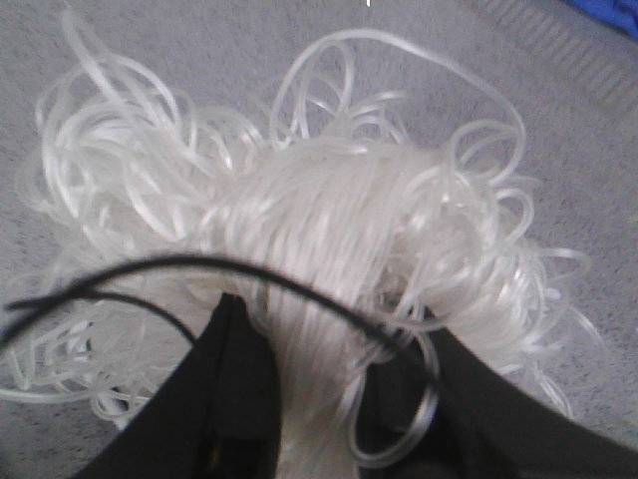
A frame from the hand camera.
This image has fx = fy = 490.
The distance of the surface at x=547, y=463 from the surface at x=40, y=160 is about 34.0 cm.
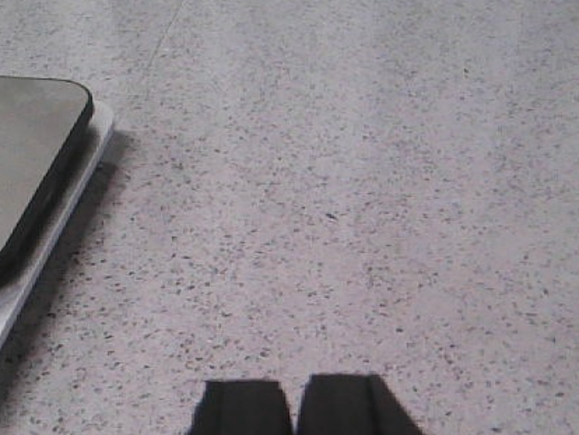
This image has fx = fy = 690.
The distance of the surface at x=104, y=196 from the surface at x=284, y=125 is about 11.2 cm.
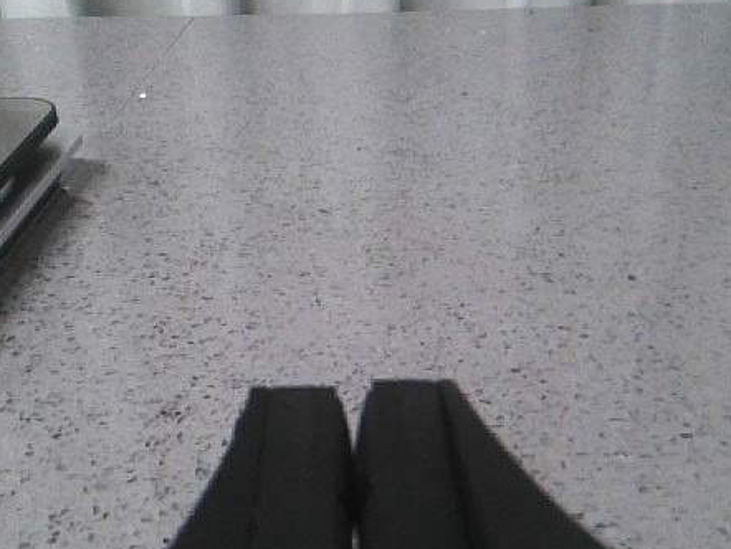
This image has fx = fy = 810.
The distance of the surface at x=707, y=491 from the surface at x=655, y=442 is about 1.9 cm.
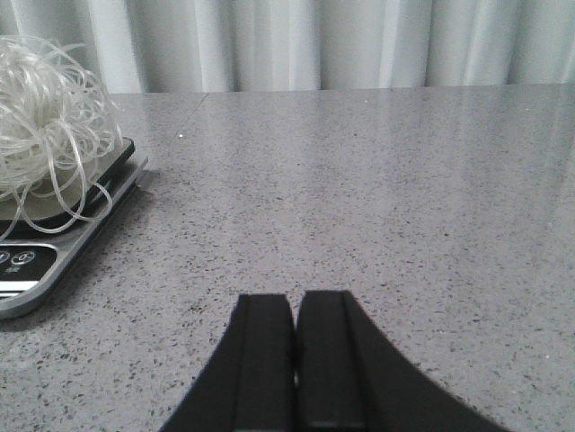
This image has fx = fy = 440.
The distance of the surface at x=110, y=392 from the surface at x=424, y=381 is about 16.5 cm.
